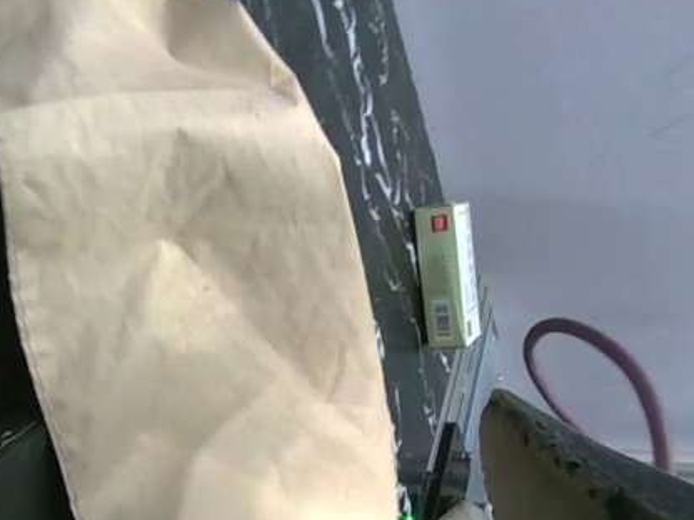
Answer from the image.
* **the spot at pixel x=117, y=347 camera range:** 12.2 cm
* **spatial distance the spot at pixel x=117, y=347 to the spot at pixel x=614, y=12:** 54.0 cm
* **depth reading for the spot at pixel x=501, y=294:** 77.1 cm
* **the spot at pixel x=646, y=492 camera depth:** 8.8 cm
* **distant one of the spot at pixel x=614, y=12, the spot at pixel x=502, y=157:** The spot at pixel x=502, y=157
